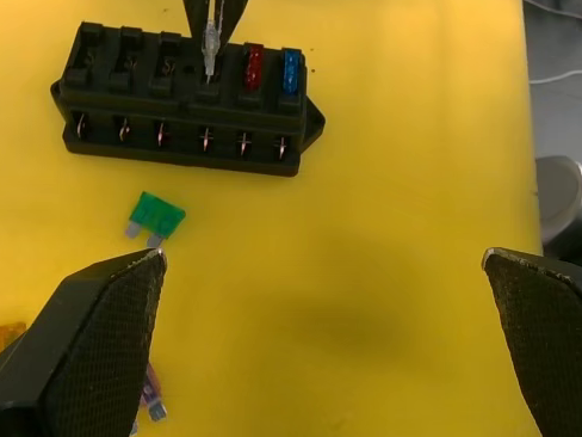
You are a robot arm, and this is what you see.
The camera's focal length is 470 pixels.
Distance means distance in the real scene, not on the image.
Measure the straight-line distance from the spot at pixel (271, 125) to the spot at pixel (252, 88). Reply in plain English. The distance from the spot at pixel (271, 125) to the spot at pixel (252, 88) is 0.015 m.
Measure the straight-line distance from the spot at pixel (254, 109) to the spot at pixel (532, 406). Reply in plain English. The distance from the spot at pixel (254, 109) to the spot at pixel (532, 406) is 0.127 m.
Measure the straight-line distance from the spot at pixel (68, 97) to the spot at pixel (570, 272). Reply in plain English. The distance from the spot at pixel (68, 97) to the spot at pixel (570, 272) is 0.161 m.
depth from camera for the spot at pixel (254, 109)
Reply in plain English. The range from the camera to the spot at pixel (254, 109) is 0.171 m.
